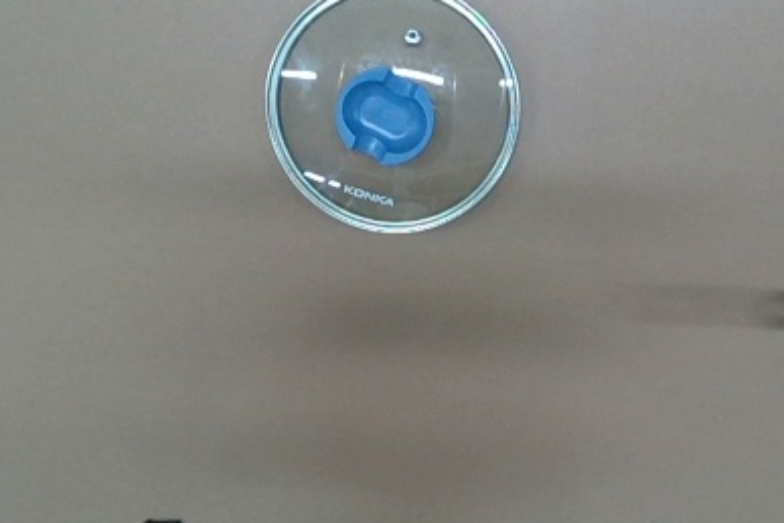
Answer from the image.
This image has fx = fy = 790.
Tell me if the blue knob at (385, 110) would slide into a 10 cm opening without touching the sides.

Yes

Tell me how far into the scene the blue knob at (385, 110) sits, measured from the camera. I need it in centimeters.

Somewhere near 50.0 cm.

